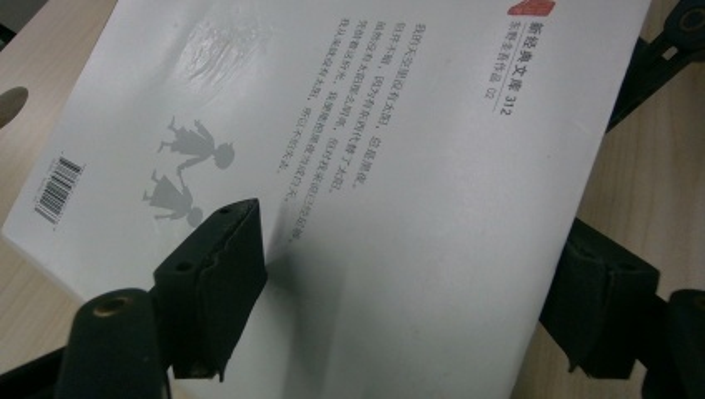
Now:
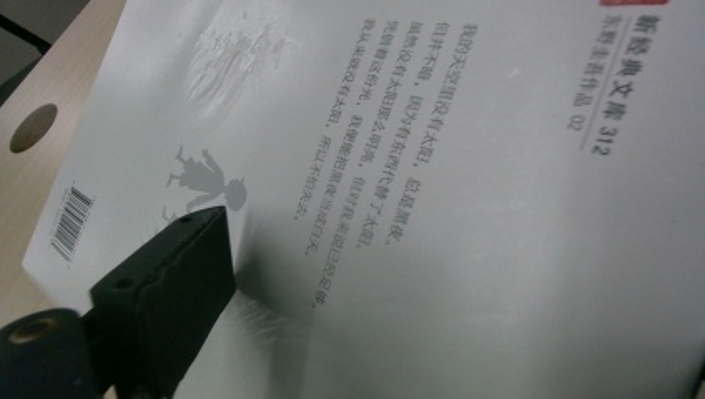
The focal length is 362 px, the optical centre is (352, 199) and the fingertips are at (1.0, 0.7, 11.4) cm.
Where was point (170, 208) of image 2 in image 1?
[160, 171]
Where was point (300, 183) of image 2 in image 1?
[283, 144]
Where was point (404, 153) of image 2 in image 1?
[369, 119]
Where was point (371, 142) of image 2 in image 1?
[344, 111]
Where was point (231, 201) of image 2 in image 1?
[220, 161]
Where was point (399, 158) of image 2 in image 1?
[365, 123]
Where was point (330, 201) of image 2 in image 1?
[308, 157]
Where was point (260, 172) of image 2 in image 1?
[248, 136]
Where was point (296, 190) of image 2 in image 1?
[280, 150]
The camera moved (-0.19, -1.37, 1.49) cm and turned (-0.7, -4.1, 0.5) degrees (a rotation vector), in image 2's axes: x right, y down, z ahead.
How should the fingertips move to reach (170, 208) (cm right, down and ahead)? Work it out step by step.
In image 1: (160, 171)
Lens distortion: small
Without the rotation = (160, 171) rotated by (0.7, 4.1, -0.5) degrees = (192, 169)
Parallax in y = 169 - 208 = -39 px
Pixels from centre = 169 - 199 = -30 px
Depth = (focal length · move down - pixels from centre · move ahead) / parallax = (362 · (-1.37) - (-30) · 1.49) / (-39) = (-495.94 - (-44.7)) / (-39) = -451.24 / (-39) = 11.6 cm
Right of the camera = (x - centre x) · depth / focal length = (170 - 352) · 11.6 / 362 = -5.8 cm
Down from the camera = (y - centre y) · depth / focal length = (208 - 199) · 11.6 / 362 = 0.3 cm
Offset = (right, down, depth) - fingertips = (-5.8, 0.3, 11.6) - (1.0, 0.7, 11.4) = (-6.8, -0.4, 0.2) cm
Between the fingers? no
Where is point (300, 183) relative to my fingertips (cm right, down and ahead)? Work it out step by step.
In image 1: (283, 144)
Lens distortion: small
Without the rotation = (283, 144) rotated by (0.7, 4.1, -0.5) degrees = (309, 141)
Parallax in y = 141 - 183 = -42 px
Pixels from centre = 141 - 199 = -58 px
Depth = (focal length · move down - pixels from centre · move ahead) / parallax = (362 · (-1.37) - (-58) · 1.49) / (-42) = (-495.94 - (-86.42)) / (-42) = -409.52 / (-42) = 9.8 cm
Right of the camera = (x - centre x) · depth / focal length = (300 - 352) · 9.8 / 362 = -1.4 cm
Down from the camera = (y - centre y) · depth / focal length = (183 - 199) · 9.8 / 362 = -0.4 cm
Offset = (right, down, depth) - fingertips = (-1.4, -0.4, 9.8) - (1.0, 0.7, 11.4) = (-2.4, -1.1, -1.6) cm
Between the fingers? maybe
